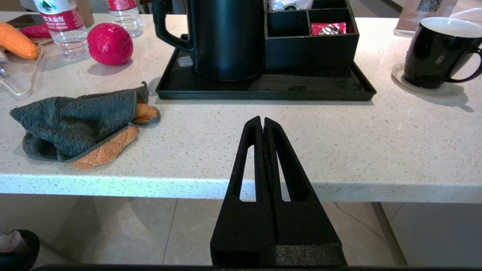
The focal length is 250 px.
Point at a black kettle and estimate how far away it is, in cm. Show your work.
Location: (224, 43)
Edge pixels: (163, 40), (264, 40)
Span in pixels = 264 - 163 = 101 px
True span ≈ 17.2 cm
Depth = focal length · true span / span in pixels = 250 · 17.2 / 101 = 42.6 cm
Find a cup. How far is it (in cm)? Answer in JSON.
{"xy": [447, 38], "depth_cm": 37.0}
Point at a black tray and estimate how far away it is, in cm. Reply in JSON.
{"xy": [339, 83], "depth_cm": 44.3}
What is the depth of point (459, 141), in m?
0.34
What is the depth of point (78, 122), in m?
0.32
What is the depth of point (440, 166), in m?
0.31
